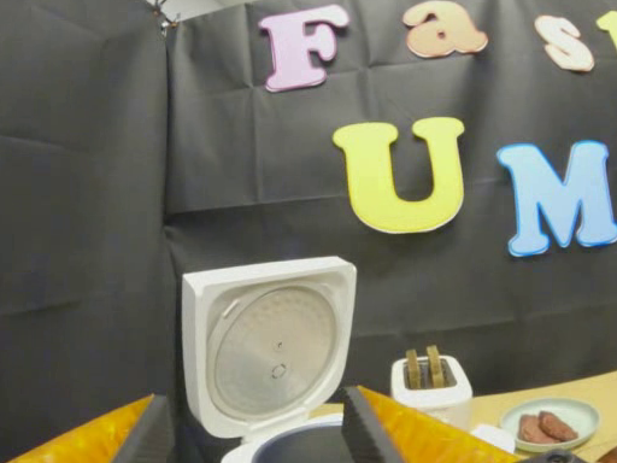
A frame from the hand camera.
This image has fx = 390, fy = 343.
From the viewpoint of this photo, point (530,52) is 89 centimeters away.
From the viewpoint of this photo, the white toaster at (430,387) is 61 centimeters away.
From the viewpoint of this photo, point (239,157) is 109 centimeters away.
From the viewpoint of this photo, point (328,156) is 103 centimeters away.
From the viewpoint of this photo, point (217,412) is 43 centimeters away.
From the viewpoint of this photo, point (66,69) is 76 centimeters away.
